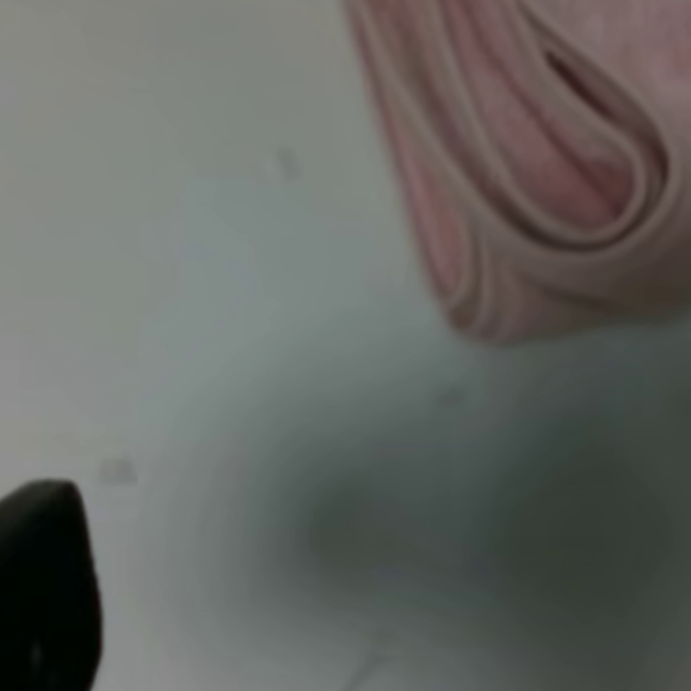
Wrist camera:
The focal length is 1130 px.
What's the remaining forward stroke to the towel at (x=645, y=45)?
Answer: 218 mm
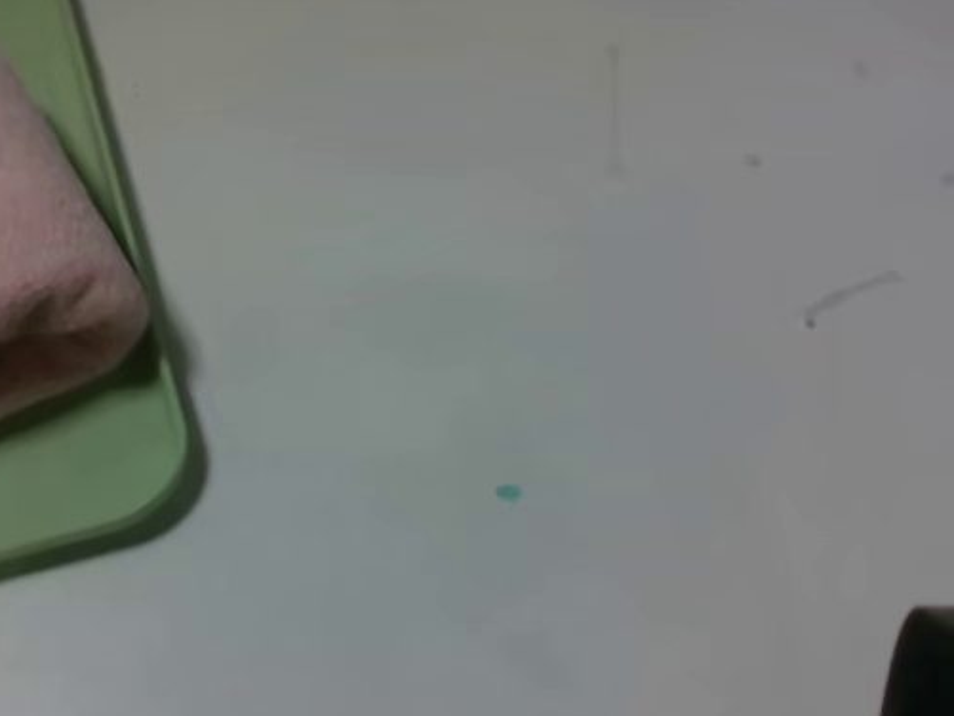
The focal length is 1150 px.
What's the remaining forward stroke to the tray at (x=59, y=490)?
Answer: 237 mm
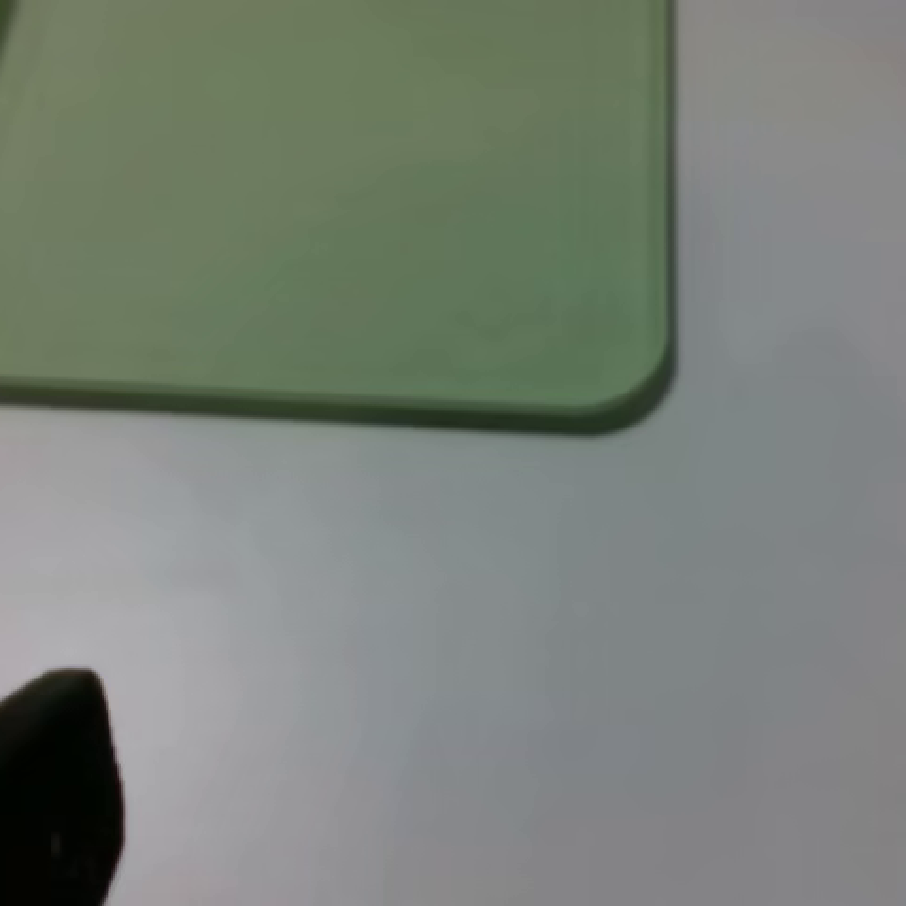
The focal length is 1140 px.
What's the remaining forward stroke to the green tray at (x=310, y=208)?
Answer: 292 mm
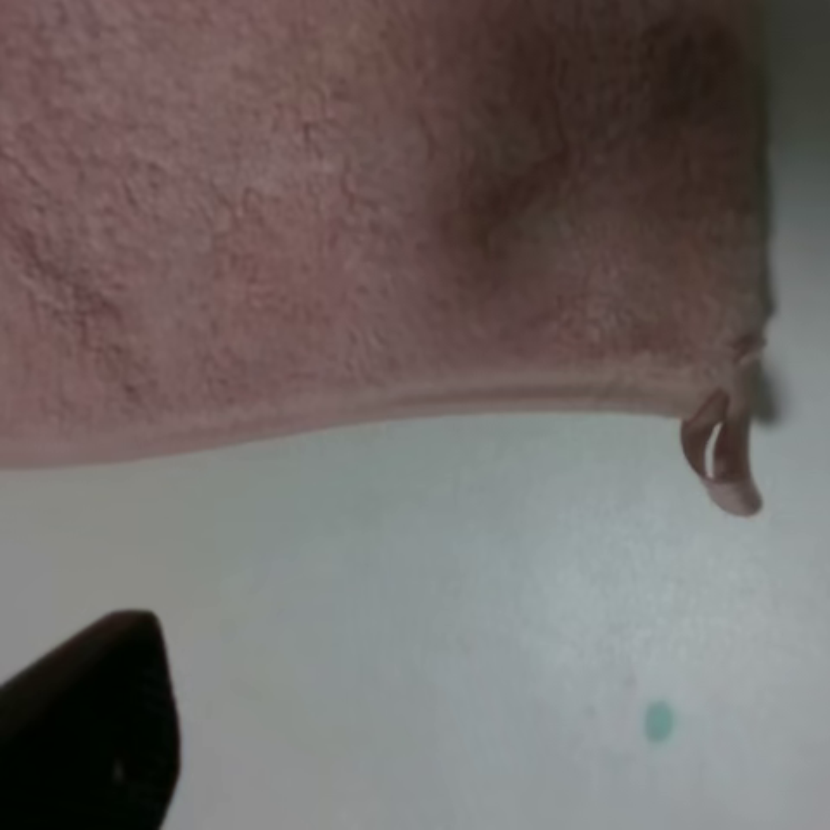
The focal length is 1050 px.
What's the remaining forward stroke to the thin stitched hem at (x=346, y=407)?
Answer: 73 mm
